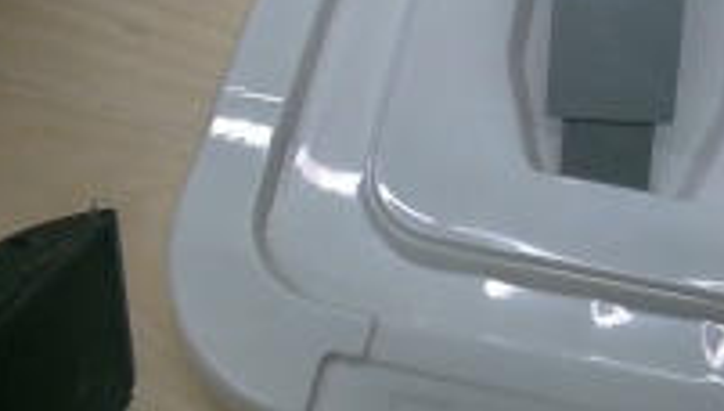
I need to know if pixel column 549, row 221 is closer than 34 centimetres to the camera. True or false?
true
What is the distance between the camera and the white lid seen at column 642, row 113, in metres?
0.143 metres
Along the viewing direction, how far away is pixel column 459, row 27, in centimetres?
18.0 centimetres
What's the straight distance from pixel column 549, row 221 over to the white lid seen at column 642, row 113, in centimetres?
2.7 centimetres
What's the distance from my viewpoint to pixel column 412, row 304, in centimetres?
15.1 centimetres
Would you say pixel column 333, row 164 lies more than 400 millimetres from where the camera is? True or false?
false
